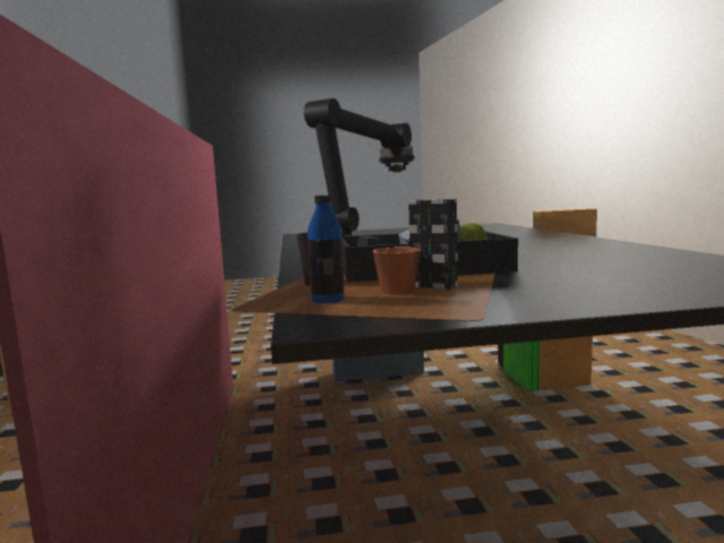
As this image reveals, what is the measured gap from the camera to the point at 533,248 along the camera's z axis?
148.4 centimetres

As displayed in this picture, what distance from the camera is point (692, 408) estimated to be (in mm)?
2013

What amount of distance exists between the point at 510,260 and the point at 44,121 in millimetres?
888

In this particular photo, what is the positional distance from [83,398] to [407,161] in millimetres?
1334

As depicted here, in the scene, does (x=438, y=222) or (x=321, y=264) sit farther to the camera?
(x=438, y=222)

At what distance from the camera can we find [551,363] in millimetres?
2247

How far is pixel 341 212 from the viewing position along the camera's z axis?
151.8 cm

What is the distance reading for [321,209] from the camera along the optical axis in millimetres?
848

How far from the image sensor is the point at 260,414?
212.2 cm

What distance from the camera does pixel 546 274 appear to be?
1056 mm

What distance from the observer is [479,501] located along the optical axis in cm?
147.9

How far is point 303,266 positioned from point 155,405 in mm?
482

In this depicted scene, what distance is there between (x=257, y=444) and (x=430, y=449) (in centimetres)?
65.2

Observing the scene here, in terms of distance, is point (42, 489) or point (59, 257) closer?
point (42, 489)

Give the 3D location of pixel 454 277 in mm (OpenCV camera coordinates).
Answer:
(177, 12, 947)

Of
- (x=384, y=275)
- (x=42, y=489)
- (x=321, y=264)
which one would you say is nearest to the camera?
(x=42, y=489)

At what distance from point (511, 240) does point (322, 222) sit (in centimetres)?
46.2

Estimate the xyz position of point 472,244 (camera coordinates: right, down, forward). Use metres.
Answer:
(0.240, -0.058, 1.072)

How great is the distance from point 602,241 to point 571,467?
0.75 metres

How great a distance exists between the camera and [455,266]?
3.112 feet

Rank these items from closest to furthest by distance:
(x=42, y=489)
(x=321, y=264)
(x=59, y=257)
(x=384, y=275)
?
(x=42, y=489), (x=59, y=257), (x=321, y=264), (x=384, y=275)

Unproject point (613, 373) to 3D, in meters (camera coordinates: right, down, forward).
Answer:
(1.230, 0.500, 2.409)

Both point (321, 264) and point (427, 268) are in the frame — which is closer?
point (321, 264)
